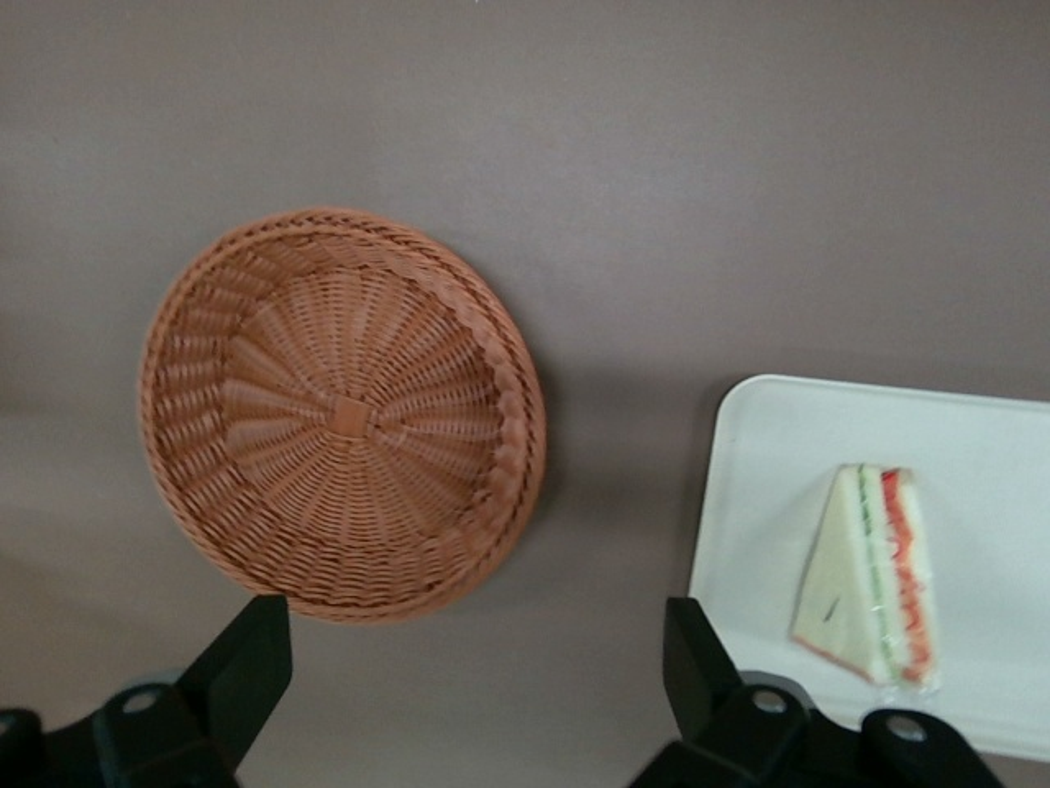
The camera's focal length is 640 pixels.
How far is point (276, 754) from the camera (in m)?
0.564
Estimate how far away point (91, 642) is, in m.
0.564
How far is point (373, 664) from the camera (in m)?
0.534
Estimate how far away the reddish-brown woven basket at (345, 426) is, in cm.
43.7
